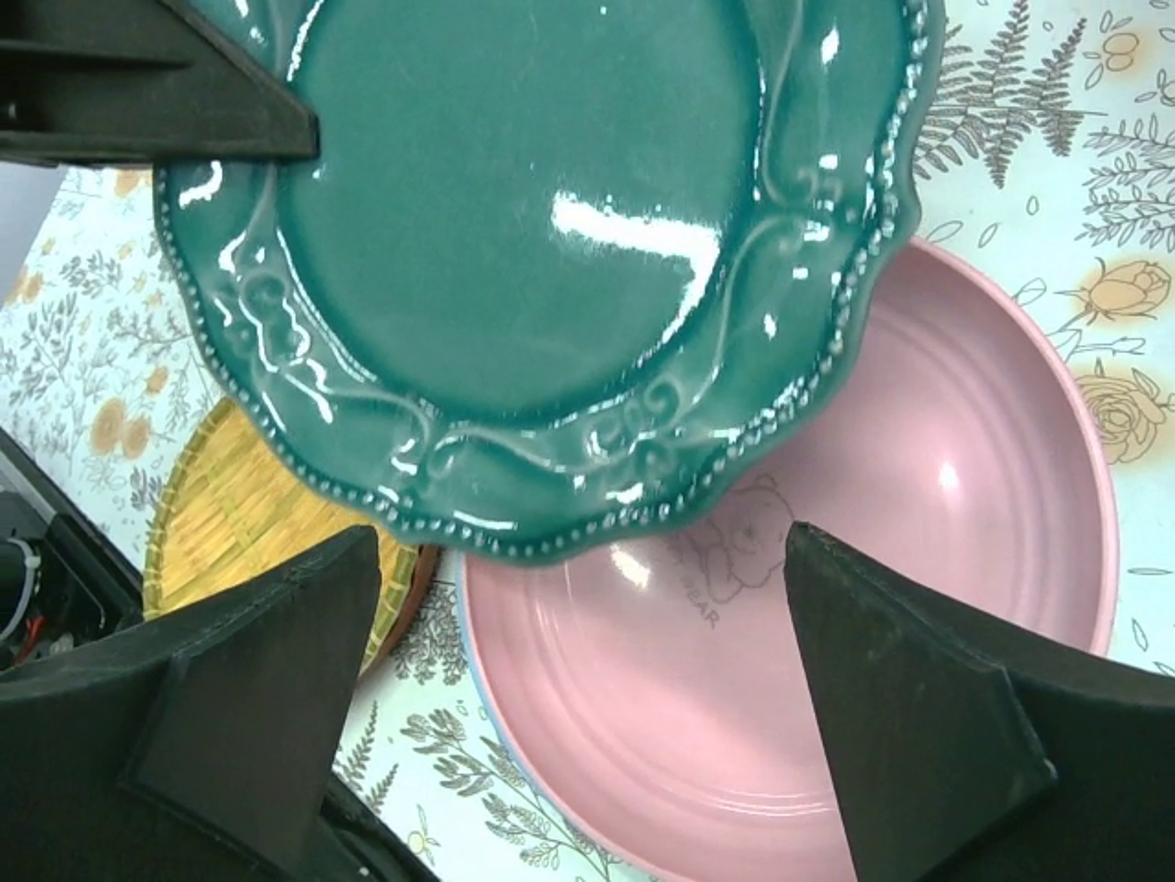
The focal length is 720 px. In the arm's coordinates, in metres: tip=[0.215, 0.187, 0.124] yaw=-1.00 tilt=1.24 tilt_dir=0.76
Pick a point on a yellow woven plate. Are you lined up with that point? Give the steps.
Yellow woven plate: at (239, 515)
Where the gripper would land if lowered vertically: (735, 592)
Offset right in the image ≈ -0.254 m
Offset up in the image ≈ 0.052 m
Image right, in the arm's axes = (cos(yaw), sin(yaw)) = (cos(-1.00), sin(-1.00)) = (0.540, -0.841)
Image up, in the arm's axes = (-sin(yaw), cos(yaw)) = (0.841, 0.540)
Move = offset right * image right + offset up * image up = -0.254 * (0.540, -0.841) + 0.052 * (0.841, 0.540) = (-0.093, 0.242) m
Target = tip + move = (0.215, 0.187) + (-0.093, 0.242) = (0.122, 0.429) m
Distance to move = sqrt((-0.093)^2 + 0.242^2) = 0.259 m
Lined up (within 0.02 m)? 0.259 >= 0.02, so no
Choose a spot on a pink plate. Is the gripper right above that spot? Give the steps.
Pink plate: at (637, 669)
Where the gripper would land if lowered vertically: (735, 592)
Offset right in the image ≈ -0.036 m
Offset up in the image ≈ -0.023 m
Image right, in the arm's axes = (cos(yaw), sin(yaw)) = (cos(-1.00), sin(-1.00)) = (0.540, -0.841)
Image up, in the arm's axes = (-sin(yaw), cos(yaw)) = (0.841, 0.540)
Move = offset right * image right + offset up * image up = -0.036 * (0.540, -0.841) + (-0.023) * (0.841, 0.540) = (-0.039, 0.018) m
Target = tip + move = (0.215, 0.187) + (-0.039, 0.018) = (0.176, 0.205) m
Distance to move = sqrt((-0.039)^2 + 0.018^2) = 0.043 m
Lined up (within 0.02 m)? 0.043 >= 0.02, so no
